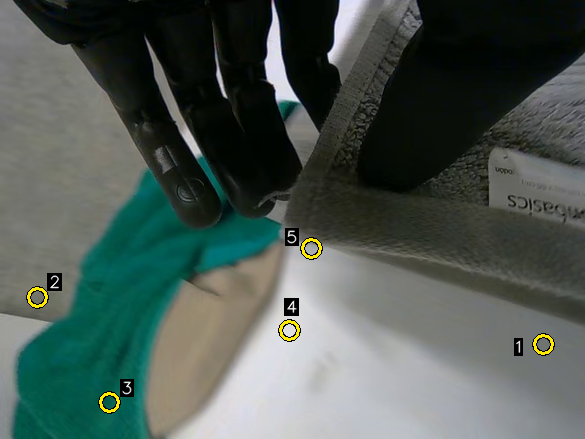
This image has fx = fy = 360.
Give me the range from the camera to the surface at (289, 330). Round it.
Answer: approximately 25 cm
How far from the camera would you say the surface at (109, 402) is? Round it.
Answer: approximately 32 cm
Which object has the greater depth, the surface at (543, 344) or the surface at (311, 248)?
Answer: the surface at (311, 248)
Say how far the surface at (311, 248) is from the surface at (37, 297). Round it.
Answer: approximately 61 cm
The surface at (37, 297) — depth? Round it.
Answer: approximately 63 cm
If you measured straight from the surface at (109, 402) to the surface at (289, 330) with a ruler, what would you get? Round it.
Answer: approximately 20 cm
